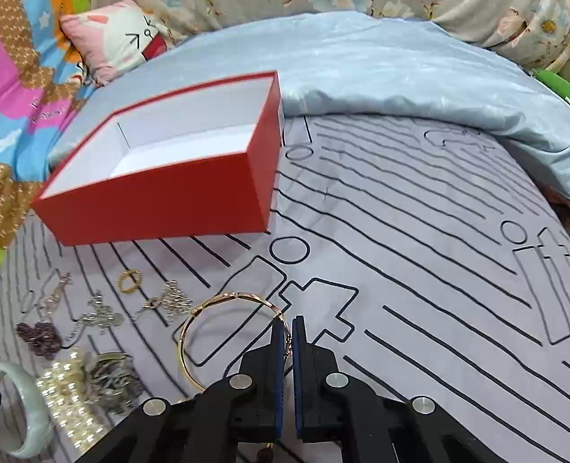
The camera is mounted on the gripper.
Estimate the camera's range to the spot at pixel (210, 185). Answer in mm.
about 165 millimeters
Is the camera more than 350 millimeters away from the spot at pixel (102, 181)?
no
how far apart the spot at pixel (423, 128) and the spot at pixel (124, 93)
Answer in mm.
about 569 millimeters
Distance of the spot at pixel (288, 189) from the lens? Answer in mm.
about 223 millimeters
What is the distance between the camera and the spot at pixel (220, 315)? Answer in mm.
about 156 millimeters
